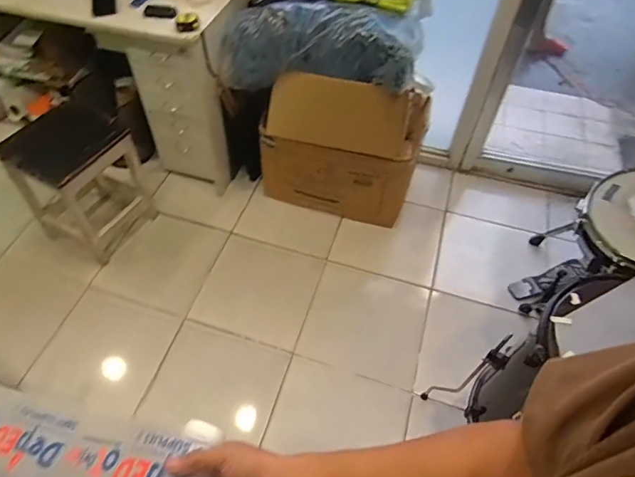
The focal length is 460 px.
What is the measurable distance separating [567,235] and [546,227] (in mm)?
81

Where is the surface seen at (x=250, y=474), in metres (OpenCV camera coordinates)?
(-0.067, 0.234, 0.456)

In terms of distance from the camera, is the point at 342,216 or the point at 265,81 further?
the point at 342,216

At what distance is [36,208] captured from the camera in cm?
158.7

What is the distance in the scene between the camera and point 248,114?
5.240 ft

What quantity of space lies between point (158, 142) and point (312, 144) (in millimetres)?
640

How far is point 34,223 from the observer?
1.60 metres

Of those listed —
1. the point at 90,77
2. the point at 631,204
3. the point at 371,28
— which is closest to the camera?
the point at 631,204

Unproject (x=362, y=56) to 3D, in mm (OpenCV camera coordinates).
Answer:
(130, -532, 1351)

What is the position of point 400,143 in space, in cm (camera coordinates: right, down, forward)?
(26.9, -31.2, 152.6)

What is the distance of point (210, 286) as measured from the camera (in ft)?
5.21

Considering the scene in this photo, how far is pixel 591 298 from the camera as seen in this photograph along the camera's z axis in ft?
3.06

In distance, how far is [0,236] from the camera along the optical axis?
5.112ft

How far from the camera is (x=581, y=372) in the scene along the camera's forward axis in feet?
1.26

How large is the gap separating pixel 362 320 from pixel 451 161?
30.26 inches

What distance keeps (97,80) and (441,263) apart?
1.55 metres

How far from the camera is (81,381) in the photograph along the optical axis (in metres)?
1.42

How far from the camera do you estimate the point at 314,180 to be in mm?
1694

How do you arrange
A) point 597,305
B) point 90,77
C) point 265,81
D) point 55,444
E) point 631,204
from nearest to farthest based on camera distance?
point 55,444
point 597,305
point 631,204
point 265,81
point 90,77

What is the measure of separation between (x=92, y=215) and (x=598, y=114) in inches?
92.16

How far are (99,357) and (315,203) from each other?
933mm

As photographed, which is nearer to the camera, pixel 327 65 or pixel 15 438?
pixel 15 438

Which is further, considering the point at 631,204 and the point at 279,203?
the point at 279,203
